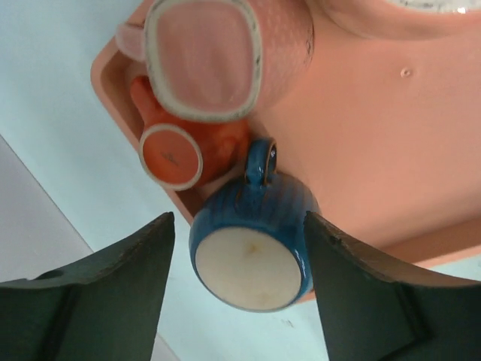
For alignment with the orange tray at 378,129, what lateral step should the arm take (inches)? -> Right: 3.3 inches
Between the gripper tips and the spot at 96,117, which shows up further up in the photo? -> The spot at 96,117
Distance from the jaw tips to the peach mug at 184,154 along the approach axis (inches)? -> 1.2 inches
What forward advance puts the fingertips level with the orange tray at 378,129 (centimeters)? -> 5.7 centimeters
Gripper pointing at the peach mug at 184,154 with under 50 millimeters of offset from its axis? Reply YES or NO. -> YES
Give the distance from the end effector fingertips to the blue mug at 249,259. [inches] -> 1.1 inches
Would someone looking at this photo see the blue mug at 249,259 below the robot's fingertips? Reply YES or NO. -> YES
